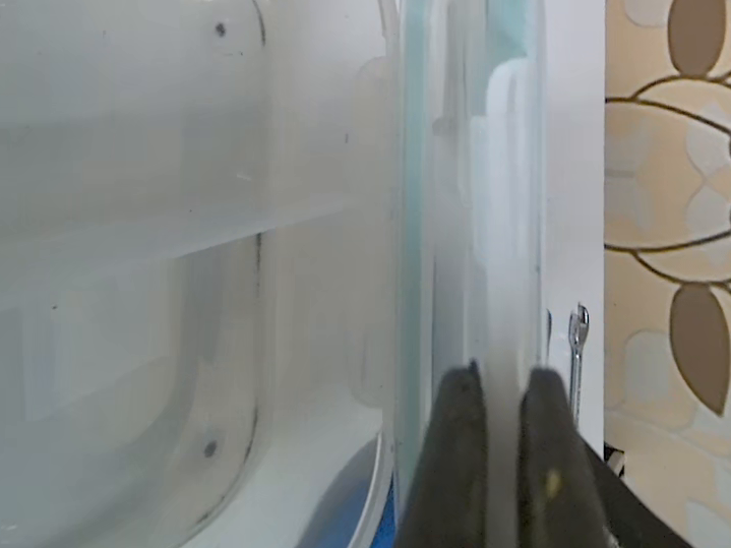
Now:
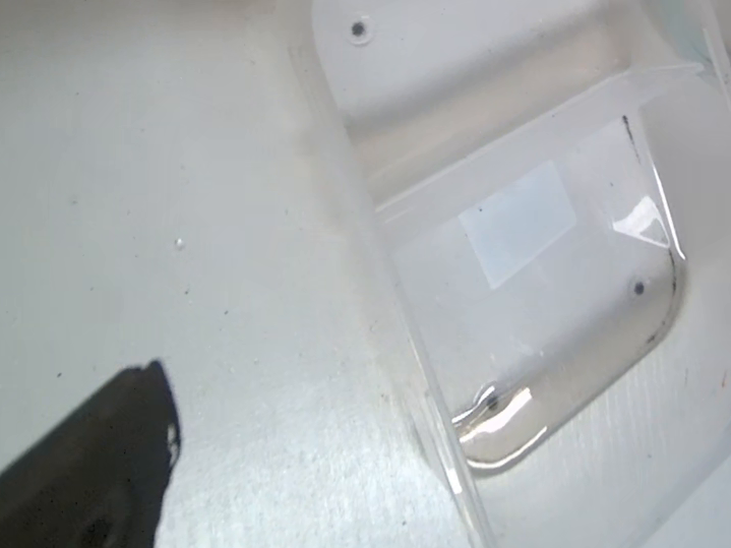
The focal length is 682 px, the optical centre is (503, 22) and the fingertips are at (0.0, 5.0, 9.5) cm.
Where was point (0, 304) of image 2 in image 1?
out of view
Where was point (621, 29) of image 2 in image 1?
[290, 145]
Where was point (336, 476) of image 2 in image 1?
out of view
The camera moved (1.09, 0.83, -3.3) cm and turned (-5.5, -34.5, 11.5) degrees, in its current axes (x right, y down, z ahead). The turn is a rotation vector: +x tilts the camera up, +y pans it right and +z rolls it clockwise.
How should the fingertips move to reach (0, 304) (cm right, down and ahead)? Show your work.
Same point in image 1: out of view, so can't triangulate
Estimated depth ≈ 17.8 cm
Right of the camera ≈ -13.2 cm
Down from the camera ≈ 6.9 cm
Offset = (right, down, depth) - fingertips = (-13.2, 6.9, 17.8) - (0.0, 5.0, 9.5) = (-13.2, 1.9, 8.3) cm
Would closing now pinch that exact spot? no
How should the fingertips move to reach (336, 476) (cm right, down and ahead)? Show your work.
Same point in image 1: out of view, so can't triangulate
Estimated depth ≈ 21.5 cm
Right of the camera ≈ -5.3 cm
Down from the camera ≈ 13.4 cm
Offset = (right, down, depth) - fingertips = (-5.3, 13.4, 21.5) - (0.0, 5.0, 9.5) = (-5.3, 8.4, 12.0) cm
Would closing now pinch that exact spot? no
